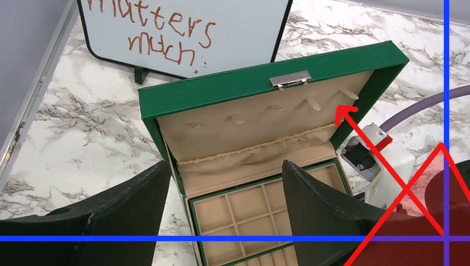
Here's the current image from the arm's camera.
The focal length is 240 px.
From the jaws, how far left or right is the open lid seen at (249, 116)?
Right 0.8 in
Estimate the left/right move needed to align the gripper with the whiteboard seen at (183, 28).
Left 2.7 in
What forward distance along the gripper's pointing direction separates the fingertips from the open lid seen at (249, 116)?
Approximately 3.4 in
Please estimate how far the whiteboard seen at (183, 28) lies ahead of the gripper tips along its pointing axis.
Approximately 10.4 in
